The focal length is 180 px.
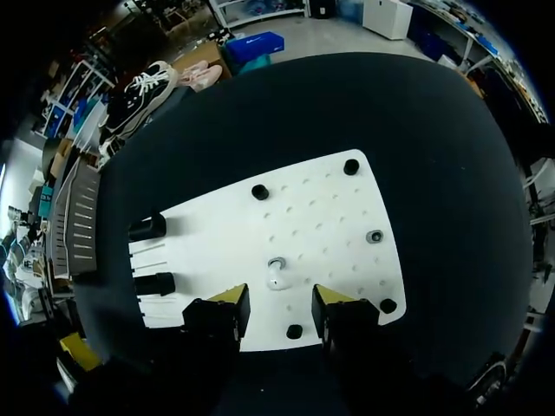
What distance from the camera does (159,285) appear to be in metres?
0.14

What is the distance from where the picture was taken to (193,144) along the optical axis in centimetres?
19.5

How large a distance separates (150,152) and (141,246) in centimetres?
14.1

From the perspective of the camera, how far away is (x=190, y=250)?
0.536 feet

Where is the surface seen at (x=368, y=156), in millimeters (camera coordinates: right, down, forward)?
(84, -59, 154)

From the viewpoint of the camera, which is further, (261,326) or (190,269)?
(190,269)

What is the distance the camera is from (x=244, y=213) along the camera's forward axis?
159 mm

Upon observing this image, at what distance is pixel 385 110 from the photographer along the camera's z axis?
15.9 cm

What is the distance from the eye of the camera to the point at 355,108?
16.5cm

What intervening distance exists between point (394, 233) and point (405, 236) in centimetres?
1.2

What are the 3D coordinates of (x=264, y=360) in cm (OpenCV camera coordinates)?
(-1.6, 14.0, 13.9)

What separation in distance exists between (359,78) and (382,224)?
194mm

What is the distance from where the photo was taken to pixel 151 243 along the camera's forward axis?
17.5cm

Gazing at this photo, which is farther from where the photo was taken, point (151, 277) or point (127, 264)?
point (127, 264)

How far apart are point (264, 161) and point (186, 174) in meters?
0.09

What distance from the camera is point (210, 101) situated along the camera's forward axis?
0.21 metres

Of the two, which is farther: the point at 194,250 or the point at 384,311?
the point at 194,250
